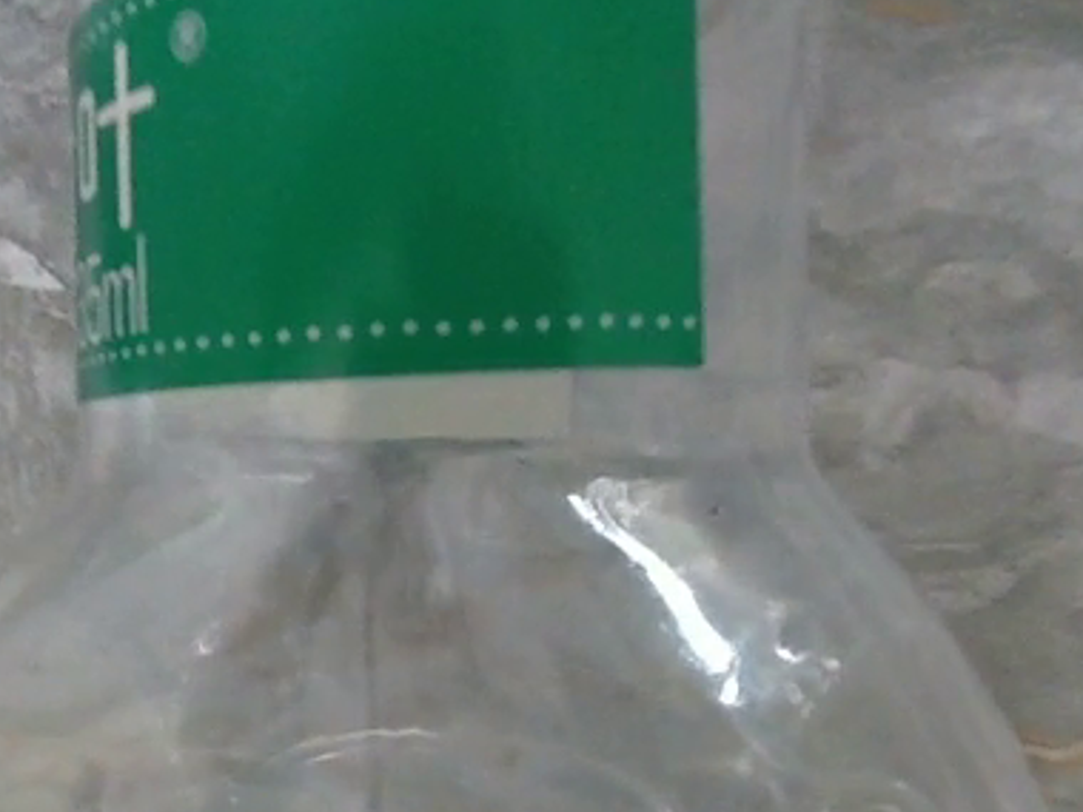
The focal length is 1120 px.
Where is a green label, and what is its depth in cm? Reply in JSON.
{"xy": [389, 141], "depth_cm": 7.0}
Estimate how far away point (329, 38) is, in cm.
7.0
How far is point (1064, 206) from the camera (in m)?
0.082
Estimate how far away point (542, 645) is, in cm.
8.7
